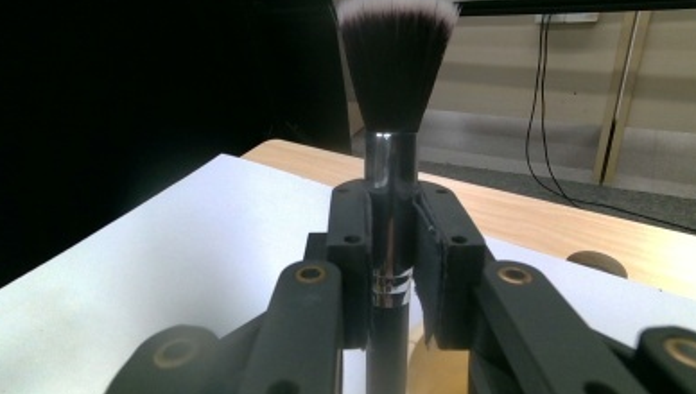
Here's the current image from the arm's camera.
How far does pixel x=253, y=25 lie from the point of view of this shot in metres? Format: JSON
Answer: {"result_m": 1.435}
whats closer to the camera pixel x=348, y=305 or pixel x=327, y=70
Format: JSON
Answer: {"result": "pixel x=348, y=305"}
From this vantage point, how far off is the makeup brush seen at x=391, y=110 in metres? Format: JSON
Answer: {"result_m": 0.077}
